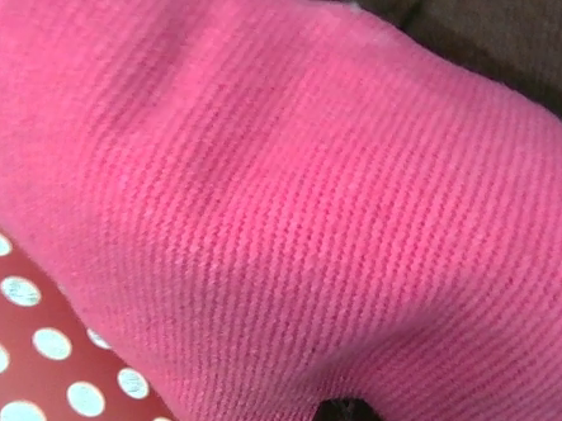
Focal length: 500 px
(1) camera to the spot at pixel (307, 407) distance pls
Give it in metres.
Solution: 0.092 metres
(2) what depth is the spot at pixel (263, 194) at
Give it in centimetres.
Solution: 8.0 centimetres
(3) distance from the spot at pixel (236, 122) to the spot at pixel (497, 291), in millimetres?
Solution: 49 millimetres
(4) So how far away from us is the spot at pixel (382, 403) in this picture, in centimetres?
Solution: 8.5 centimetres
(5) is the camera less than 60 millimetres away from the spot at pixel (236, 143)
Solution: no
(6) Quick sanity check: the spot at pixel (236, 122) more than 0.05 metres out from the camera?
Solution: yes
